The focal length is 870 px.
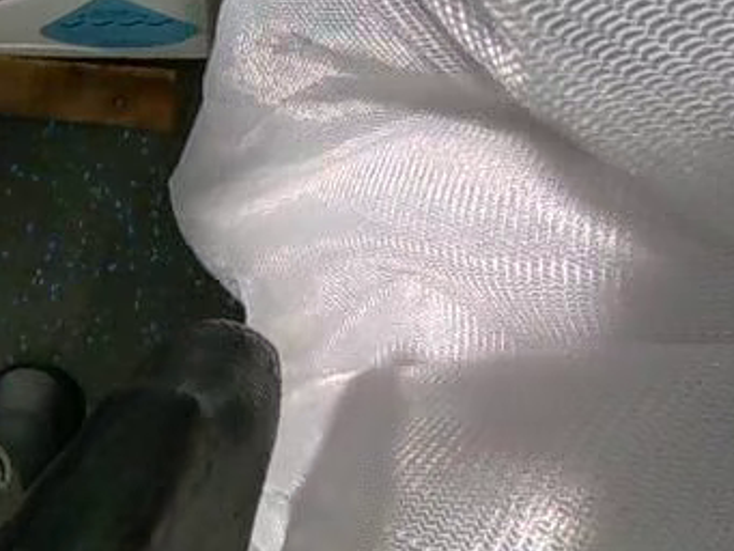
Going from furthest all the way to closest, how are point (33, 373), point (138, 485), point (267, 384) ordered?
point (33, 373) > point (267, 384) > point (138, 485)

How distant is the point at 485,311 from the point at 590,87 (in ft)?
0.190

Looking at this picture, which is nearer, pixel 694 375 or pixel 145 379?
pixel 145 379

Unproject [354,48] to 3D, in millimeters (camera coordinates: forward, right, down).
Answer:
(129, -2, -34)

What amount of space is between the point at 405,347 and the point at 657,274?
41 mm

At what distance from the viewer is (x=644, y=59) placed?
0.224 ft

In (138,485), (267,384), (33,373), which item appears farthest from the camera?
(33,373)

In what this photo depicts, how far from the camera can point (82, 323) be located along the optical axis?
62.6cm

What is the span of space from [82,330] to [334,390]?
0.525 m

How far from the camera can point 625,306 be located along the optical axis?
11.3cm

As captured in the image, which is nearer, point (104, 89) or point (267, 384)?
point (267, 384)

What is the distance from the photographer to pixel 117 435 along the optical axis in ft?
0.241

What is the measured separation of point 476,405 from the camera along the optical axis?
0.393 feet

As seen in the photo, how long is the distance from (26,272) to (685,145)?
0.612m

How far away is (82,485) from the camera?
0.068 metres

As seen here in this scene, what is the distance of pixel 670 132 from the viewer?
75 mm

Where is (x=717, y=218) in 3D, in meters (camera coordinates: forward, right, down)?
(0.090, 0.037, -0.006)

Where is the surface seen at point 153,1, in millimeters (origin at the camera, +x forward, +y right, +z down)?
(582, -139, -181)

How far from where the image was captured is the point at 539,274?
0.119 m

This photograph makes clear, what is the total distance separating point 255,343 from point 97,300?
0.552m

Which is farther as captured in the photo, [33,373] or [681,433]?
[33,373]

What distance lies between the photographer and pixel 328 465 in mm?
127

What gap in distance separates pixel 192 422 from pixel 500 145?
0.059 metres
